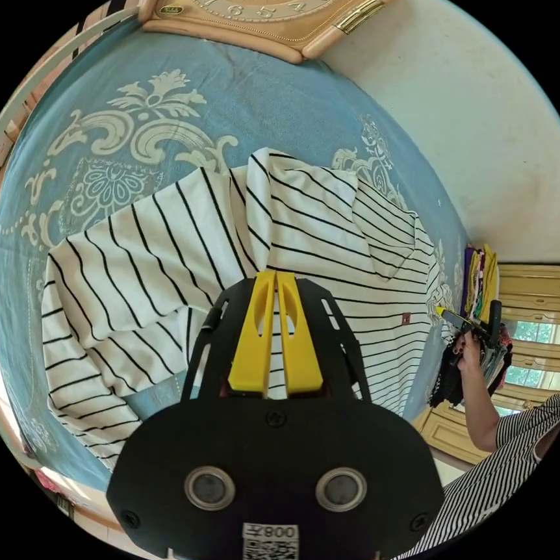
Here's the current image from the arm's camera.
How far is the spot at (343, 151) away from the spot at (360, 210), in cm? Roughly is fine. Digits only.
9

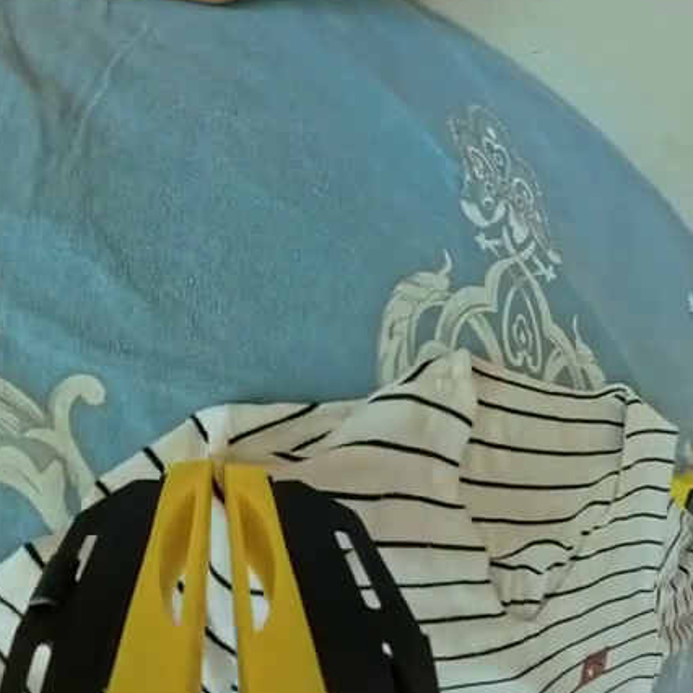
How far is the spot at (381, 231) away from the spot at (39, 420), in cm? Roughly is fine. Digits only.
18

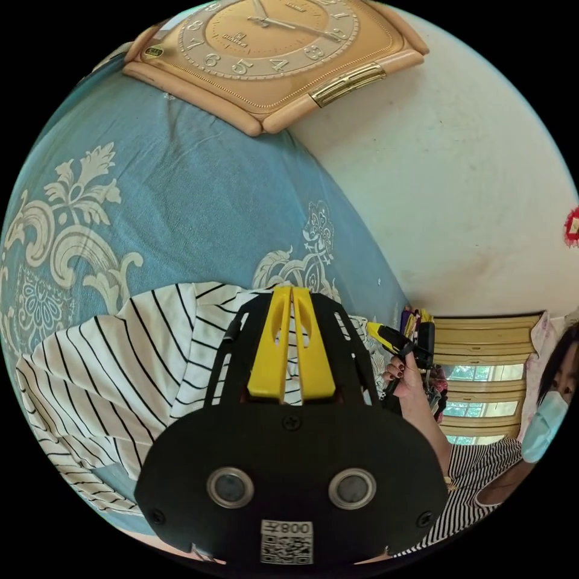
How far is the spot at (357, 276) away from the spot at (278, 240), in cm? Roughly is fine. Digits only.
25

